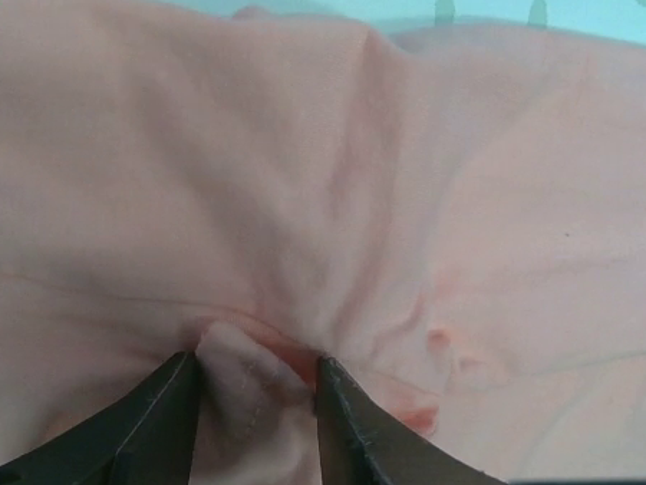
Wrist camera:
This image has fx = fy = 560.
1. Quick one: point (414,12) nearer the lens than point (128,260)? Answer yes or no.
no
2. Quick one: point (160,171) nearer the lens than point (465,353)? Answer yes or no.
yes
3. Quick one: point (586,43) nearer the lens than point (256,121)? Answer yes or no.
no
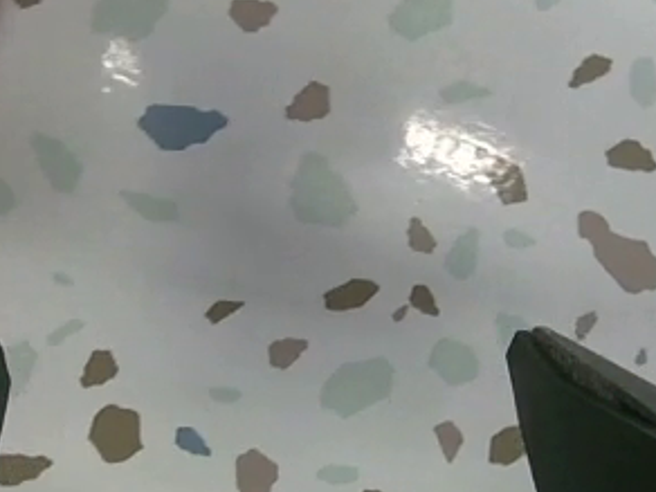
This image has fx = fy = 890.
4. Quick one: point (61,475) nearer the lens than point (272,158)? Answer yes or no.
no
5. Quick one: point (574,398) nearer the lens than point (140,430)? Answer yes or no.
yes
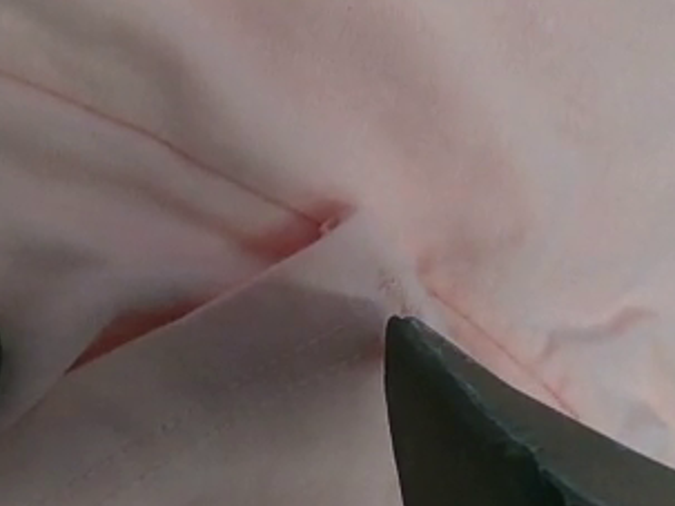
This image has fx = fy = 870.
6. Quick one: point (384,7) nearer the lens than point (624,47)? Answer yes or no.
yes
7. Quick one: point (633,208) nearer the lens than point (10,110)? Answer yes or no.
no
